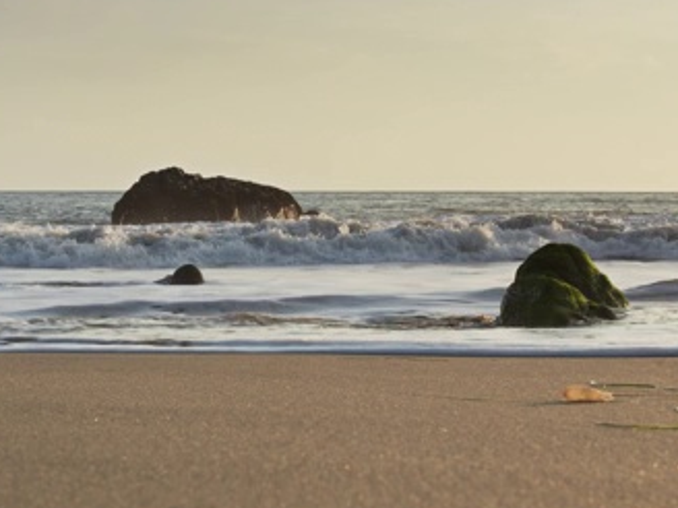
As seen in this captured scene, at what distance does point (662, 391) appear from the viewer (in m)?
3.91

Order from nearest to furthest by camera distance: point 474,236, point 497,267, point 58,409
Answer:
point 58,409
point 497,267
point 474,236

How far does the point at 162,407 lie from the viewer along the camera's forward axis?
324 cm

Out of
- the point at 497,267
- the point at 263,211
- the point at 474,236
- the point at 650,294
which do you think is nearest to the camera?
the point at 650,294

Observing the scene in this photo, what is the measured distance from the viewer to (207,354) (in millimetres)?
5314

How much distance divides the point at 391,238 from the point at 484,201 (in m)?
36.5

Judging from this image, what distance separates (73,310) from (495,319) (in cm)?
260

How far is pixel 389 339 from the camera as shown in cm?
588

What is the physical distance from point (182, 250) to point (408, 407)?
43.5 feet

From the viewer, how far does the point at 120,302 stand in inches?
333

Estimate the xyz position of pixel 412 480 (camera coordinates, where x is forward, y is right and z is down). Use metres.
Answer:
(2.21, 0.13, 0.39)

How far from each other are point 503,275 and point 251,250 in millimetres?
4824

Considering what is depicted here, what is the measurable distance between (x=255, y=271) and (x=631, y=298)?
5.78 metres

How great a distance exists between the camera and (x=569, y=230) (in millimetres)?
19279

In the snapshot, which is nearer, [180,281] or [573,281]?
[573,281]

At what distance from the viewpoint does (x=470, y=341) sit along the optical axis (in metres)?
5.66

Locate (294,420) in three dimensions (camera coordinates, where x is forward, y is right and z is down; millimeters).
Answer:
(2994, -105, 392)

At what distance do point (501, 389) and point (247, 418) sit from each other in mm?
1132

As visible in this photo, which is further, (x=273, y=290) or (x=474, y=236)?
(x=474, y=236)

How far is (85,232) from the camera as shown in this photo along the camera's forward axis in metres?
17.3

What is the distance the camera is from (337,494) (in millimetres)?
2082

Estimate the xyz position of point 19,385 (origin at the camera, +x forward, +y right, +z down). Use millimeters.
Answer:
(3776, -954, 392)
